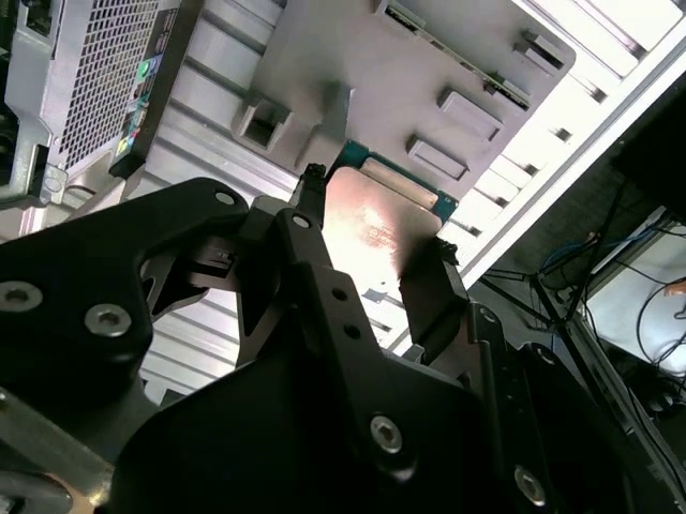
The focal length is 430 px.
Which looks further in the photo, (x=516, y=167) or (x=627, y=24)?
(x=516, y=167)

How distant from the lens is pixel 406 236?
0.148 m

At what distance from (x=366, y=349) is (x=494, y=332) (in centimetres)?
4.8

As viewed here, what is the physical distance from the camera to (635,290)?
133.4cm

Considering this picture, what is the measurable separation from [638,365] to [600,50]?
171.4 centimetres

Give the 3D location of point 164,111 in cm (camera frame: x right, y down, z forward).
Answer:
(-15.7, -12.7, 37.6)

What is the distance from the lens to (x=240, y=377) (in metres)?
0.069

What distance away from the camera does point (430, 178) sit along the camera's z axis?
1.300 feet

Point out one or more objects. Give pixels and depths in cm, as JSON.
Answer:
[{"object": "cpu", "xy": [376, 225], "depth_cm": 14.6}]

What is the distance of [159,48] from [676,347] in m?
1.812

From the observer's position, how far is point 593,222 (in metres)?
1.359

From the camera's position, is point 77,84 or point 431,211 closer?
point 431,211

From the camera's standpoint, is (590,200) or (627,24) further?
(590,200)

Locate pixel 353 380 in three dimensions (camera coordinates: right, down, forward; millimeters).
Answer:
(2, 20, 68)

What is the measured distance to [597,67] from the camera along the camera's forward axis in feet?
1.128

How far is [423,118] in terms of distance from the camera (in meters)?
0.365

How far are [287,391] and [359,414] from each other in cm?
1.4

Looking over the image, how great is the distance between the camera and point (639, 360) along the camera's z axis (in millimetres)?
1578
